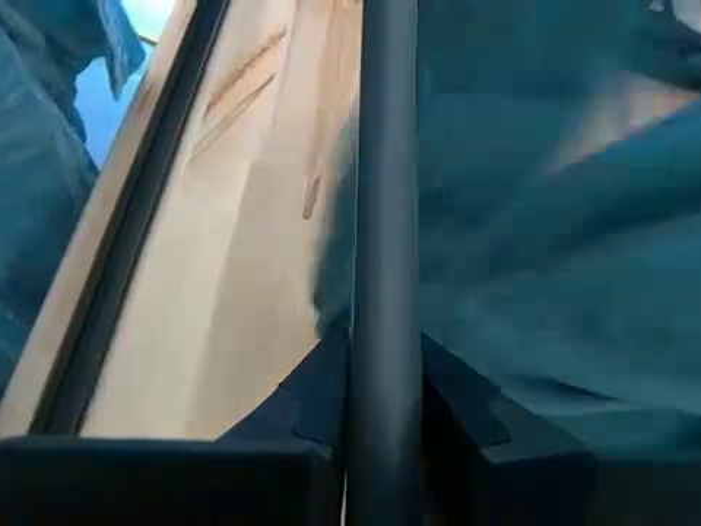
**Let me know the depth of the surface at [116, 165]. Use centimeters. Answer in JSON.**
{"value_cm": 31.3}

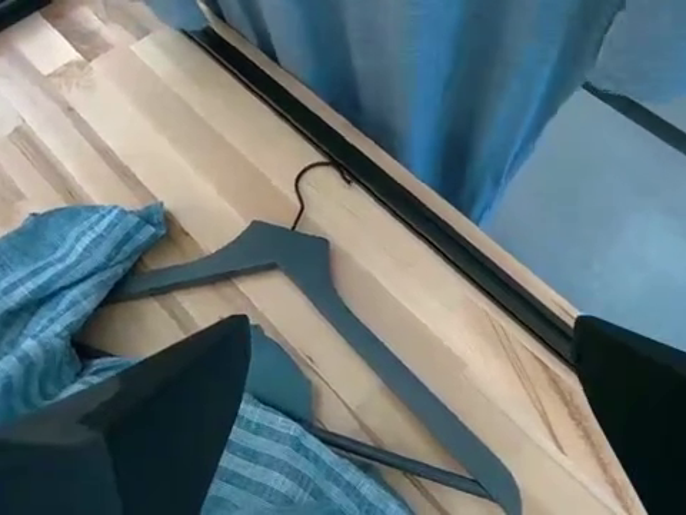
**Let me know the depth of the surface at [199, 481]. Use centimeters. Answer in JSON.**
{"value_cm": 8.4}

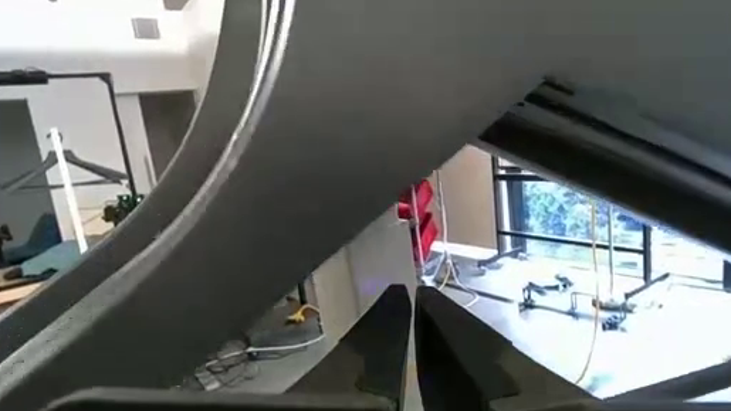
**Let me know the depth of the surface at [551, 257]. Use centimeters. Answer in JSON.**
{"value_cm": 343.2}

